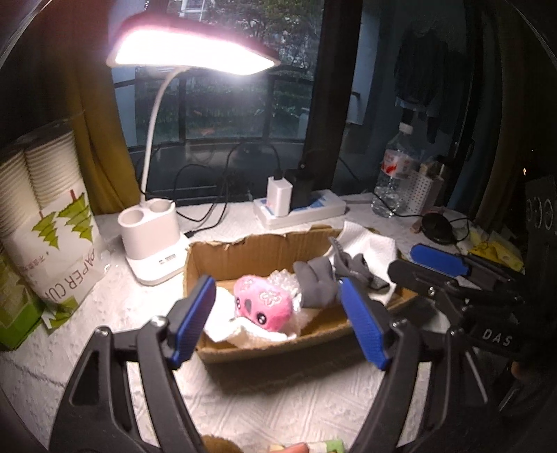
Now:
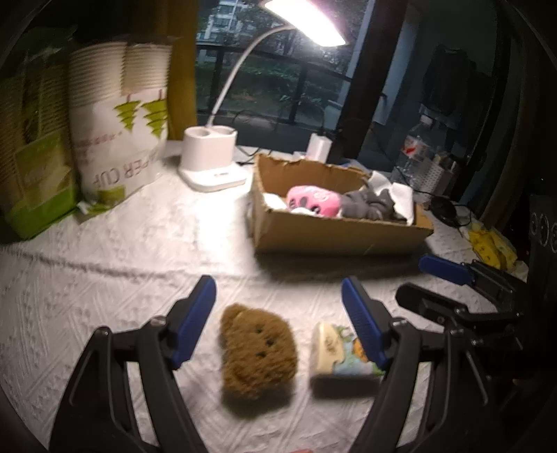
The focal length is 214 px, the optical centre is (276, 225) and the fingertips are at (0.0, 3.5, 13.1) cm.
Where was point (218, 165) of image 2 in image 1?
[163, 246]
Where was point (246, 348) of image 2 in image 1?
out of view
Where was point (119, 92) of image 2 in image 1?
[36, 207]
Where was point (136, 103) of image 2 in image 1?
[52, 215]
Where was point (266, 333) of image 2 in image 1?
out of view
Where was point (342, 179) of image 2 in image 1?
[305, 244]
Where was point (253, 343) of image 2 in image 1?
out of view
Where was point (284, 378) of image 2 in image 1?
out of view
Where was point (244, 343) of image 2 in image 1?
out of view
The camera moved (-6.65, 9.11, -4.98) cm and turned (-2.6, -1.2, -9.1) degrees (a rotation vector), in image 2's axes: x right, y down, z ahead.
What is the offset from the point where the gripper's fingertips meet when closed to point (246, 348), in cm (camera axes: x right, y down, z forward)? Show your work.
In image 1: out of view, so can't triangulate
Depth by eye ≈ 12.5 cm
Right of the camera ≈ -2.1 cm
Down from the camera ≈ 8.2 cm
From the fingertips = (right, down, depth) - fingertips = (-2.1, 8.2, 12.5) - (0.0, 3.5, 13.1) = (-2.1, 4.7, -0.6) cm
If I closed now, would that point be between the fingertips? no
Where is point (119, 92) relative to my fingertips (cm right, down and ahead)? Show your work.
In image 1: (36, 207)
Lens distortion: too large to triangulate
Depth by eye ≈ 16.1 cm
Right of the camera ≈ -18.4 cm
Down from the camera ≈ -15.5 cm
From the fingertips = (right, down, depth) - fingertips = (-18.4, -15.5, 16.1) - (0.0, 3.5, 13.1) = (-18.4, -19.0, 3.0) cm
If I closed now, would that point be between the fingertips? no
